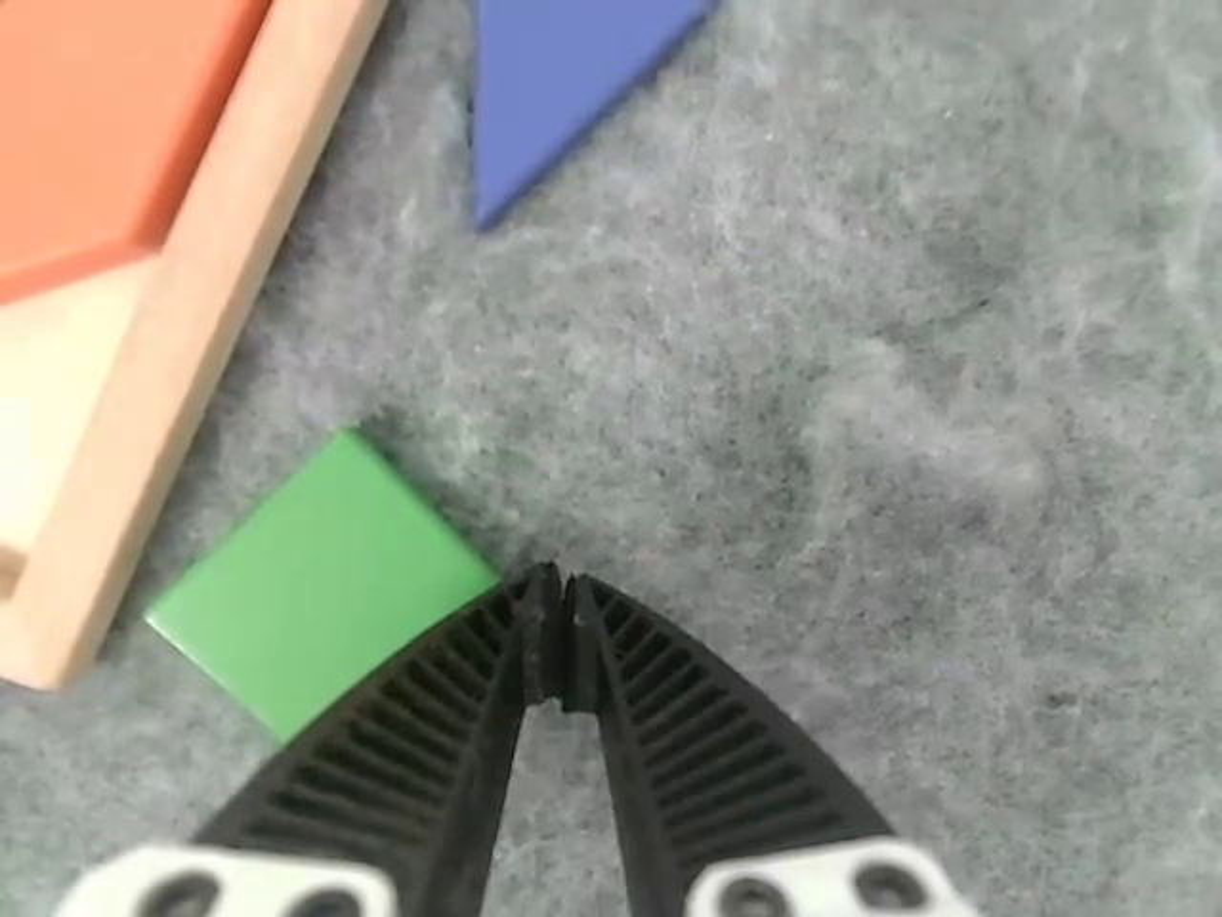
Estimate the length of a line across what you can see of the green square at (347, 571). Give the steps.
Physical size ≈ 3.4 cm
Endpoints: (222, 686), (424, 502)
Size in the image = √((424 − 222)² + (686 − 502)²) = 273 px
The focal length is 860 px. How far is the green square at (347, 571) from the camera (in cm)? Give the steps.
Distance = focal length × physical size / size in the image = 860 × 3.4 / 273 = 10.7 cm
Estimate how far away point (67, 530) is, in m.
0.110
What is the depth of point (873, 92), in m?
0.128
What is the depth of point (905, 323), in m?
0.131
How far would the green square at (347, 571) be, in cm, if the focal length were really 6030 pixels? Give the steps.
Distance = focal length × physical size / size in the image = 6030 × 3.4 / 273 = 75.1 cm
